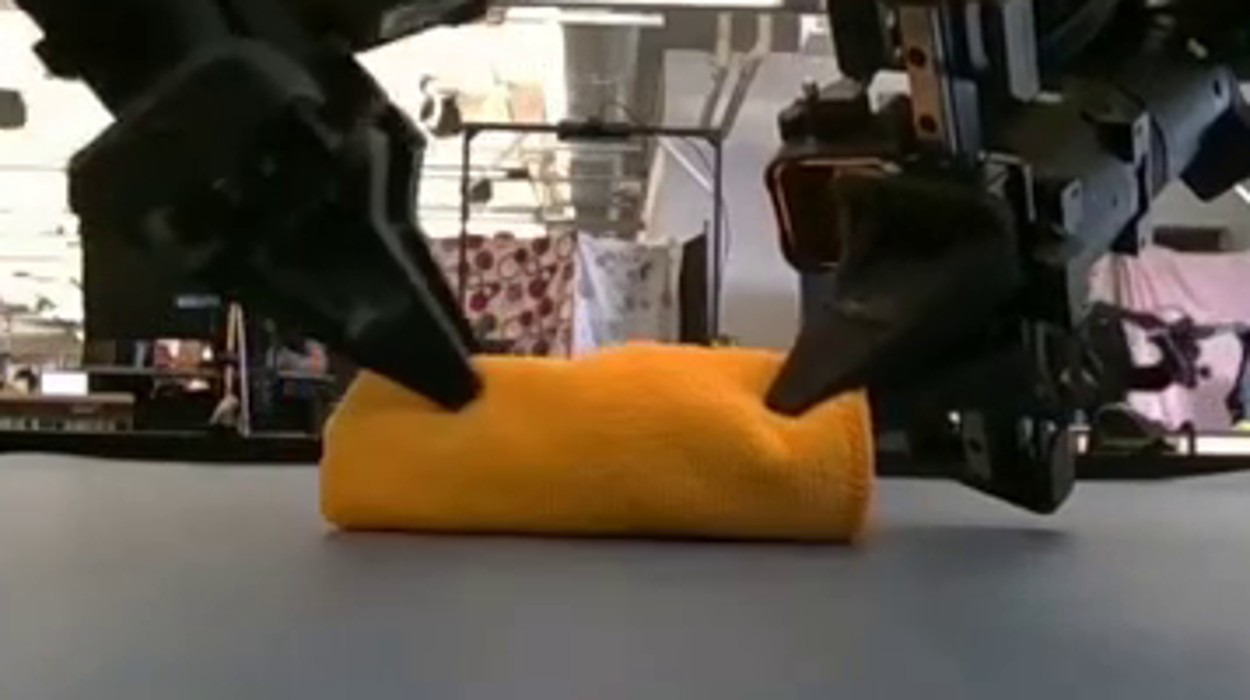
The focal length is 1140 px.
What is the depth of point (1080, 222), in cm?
33.3
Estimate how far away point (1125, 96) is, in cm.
35.4
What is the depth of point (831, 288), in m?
0.316
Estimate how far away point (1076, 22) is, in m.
0.406
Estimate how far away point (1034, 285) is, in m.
0.341
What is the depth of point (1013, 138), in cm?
34.0
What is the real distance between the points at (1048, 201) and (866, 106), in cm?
7.4
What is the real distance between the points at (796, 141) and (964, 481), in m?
0.128
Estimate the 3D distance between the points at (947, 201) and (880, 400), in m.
0.057
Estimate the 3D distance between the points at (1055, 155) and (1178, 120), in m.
0.056
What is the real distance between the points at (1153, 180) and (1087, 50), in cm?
4.9
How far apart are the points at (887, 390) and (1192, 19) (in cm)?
19.1
